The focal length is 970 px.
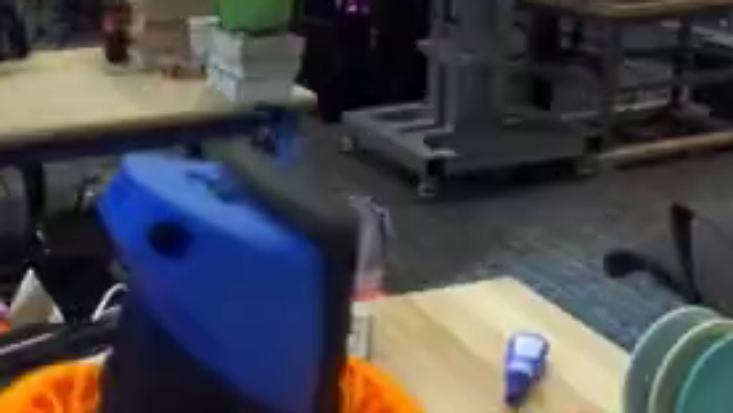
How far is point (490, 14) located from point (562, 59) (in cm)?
83.8

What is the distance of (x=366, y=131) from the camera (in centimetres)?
439.4

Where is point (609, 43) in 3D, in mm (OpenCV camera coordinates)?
(976, -660, 4326)

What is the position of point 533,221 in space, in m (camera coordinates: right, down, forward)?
(0.598, 0.061, 3.753)

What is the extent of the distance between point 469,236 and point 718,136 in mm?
1576

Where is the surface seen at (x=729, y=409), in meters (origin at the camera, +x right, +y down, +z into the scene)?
(0.261, 0.151, 0.757)

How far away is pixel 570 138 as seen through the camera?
4.317 meters

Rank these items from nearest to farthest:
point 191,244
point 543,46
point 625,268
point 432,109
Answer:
point 191,244, point 625,268, point 432,109, point 543,46

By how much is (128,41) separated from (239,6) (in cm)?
43.8

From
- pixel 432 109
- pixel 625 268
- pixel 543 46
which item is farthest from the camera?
pixel 543 46

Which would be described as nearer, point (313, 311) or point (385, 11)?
point (313, 311)

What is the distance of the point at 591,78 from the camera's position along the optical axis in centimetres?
476.5

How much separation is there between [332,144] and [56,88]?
2.347m

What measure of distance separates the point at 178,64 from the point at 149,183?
2468 mm

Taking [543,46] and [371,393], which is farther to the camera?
[543,46]

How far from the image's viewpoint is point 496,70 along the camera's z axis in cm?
423.9

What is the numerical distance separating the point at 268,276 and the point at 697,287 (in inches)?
77.43

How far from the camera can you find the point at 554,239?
11.742 ft

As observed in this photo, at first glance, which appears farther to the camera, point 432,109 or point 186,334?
point 432,109

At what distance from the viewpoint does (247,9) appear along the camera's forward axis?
2333mm

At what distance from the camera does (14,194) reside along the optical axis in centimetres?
303.3

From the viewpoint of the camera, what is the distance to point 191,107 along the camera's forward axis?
2.261 metres

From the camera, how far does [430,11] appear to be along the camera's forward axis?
193.87 inches
